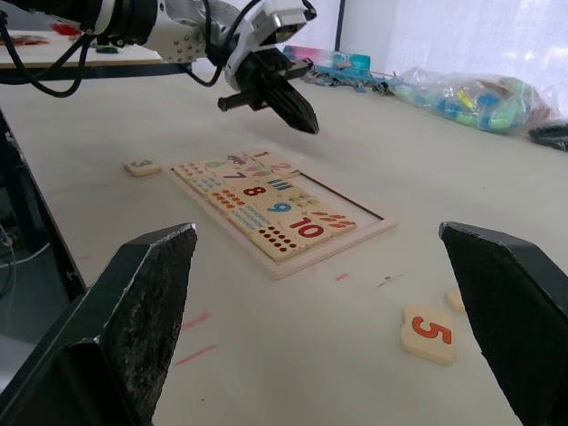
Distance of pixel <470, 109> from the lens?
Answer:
59.3 cm
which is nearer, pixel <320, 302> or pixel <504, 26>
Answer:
pixel <320, 302>
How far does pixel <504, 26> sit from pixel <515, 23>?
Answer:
2.1 cm
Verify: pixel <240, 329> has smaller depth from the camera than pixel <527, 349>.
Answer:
no
